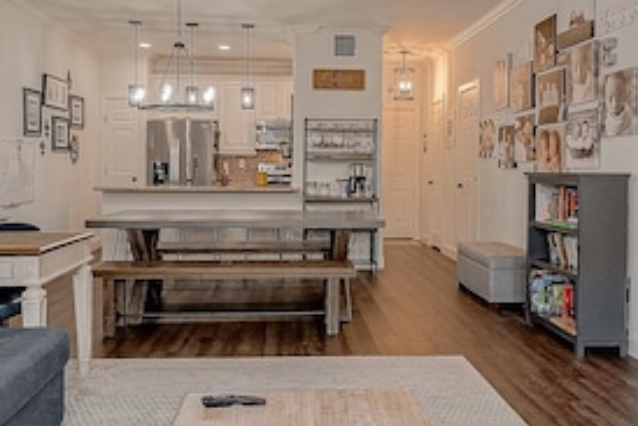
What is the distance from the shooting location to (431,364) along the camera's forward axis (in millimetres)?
3932

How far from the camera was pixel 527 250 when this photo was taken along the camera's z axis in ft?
16.3

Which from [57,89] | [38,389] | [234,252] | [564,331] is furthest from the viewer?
[57,89]

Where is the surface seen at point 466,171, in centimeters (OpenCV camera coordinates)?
(178, -52, 789)

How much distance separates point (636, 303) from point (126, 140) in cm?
724

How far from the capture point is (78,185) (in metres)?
8.24

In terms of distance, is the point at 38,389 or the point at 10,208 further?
the point at 10,208

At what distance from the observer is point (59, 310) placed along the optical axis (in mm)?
5229

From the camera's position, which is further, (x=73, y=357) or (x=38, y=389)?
(x=73, y=357)

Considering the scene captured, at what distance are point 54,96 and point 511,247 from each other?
5.06m

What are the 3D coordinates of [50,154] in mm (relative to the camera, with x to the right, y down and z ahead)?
(-2898, -641, 7155)

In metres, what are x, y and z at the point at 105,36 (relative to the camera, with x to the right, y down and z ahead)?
(-2.61, -2.19, 8.08)

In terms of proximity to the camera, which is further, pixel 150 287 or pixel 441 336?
pixel 150 287

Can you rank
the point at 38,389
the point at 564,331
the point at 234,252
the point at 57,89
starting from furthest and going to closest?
the point at 57,89, the point at 234,252, the point at 564,331, the point at 38,389

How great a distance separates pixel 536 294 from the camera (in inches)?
189

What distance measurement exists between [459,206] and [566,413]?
203 inches

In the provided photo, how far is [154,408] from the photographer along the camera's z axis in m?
3.24

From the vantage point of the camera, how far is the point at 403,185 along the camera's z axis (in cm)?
1032

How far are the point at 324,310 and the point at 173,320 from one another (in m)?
1.12

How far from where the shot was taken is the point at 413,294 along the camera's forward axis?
609cm

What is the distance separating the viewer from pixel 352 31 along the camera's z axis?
746cm

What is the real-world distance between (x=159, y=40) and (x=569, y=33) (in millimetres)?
5216

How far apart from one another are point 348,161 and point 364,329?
343cm
